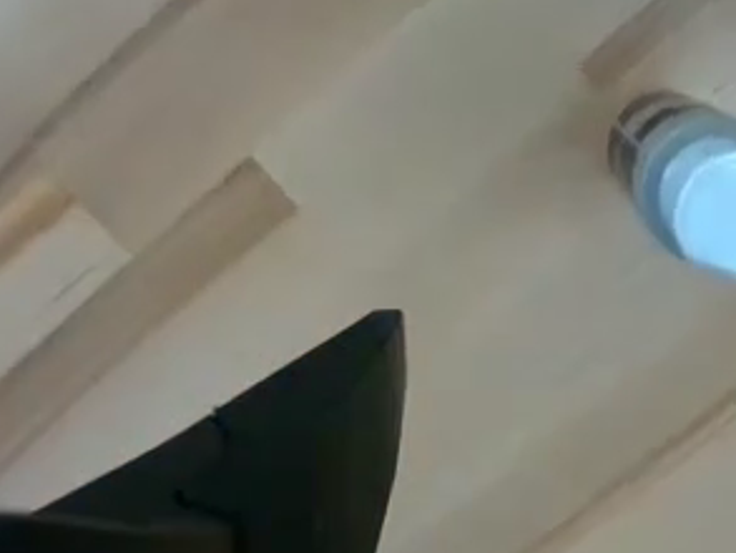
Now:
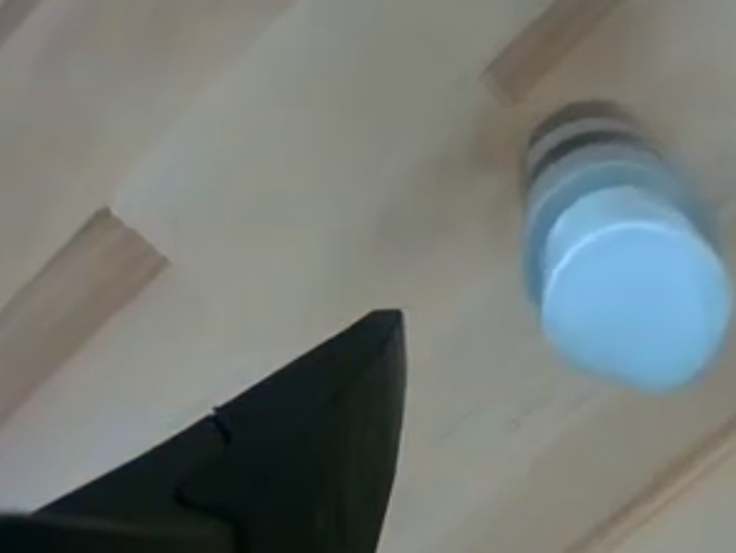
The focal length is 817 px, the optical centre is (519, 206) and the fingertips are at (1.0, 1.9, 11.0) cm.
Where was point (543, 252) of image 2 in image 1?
[657, 192]
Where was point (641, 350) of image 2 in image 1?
out of view
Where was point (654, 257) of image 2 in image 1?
out of view
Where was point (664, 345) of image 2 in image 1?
out of view
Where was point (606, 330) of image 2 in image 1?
[717, 238]
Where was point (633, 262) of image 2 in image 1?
out of view
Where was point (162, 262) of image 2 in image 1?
[292, 207]
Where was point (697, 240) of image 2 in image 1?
out of view
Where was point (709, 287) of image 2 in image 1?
out of view
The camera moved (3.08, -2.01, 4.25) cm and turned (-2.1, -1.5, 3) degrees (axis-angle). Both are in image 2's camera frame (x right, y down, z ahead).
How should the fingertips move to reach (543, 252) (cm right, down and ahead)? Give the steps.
Match in image 1: (657, 192)
Lens distortion: small
With the camera's turn undone = (657, 192) rotated by (2.1, 1.5, -3) degrees = (678, 154)
Disparity in x = 678 − 543 = 135 px
Pixels from centre = 678 − 519 = 159 px
Depth = (focal length × move right − pixels from centre × move ahead) / disparity = (817 × 3.08 − 159 × 4.25) / 135 = (2516.36 − 675.75) / 135 = 1840.61 / 135 = 13.6 cm
Right of the camera = (x − centre x) × depth / focal length = (543 − 519) × 13.6 / 817 = 0.4 cm
Down from the camera = (y − centre y) × depth / focal length = (252 − 206) × 13.6 / 817 = 0.8 cm
From the fingertips = (right, down, depth) − fingertips = (0.4, 0.8, 13.6) − (1.0, 1.9, 11.0) = (-0.6, -1.1, 2.6) cm
Between the fingers? no
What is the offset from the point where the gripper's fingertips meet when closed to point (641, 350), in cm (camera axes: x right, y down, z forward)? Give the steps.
Match in image 1: out of view, so can't triangulate
Estimated depth ≈ 11.7 cm
Right of the camera = (x − centre x) × depth / focal length = (641 − 519) × 11.7 / 817 = 1.7 cm
Down from the camera = (y − centre y) × depth / focal length = (350 − 206) × 11.7 / 817 = 2.1 cm
From the fingertips = (right, down, depth) − fingertips = (1.7, 2.1, 11.7) − (1.0, 1.9, 11.0) = (0.7, 0.2, 0.7) cm
Between the fingers? maybe
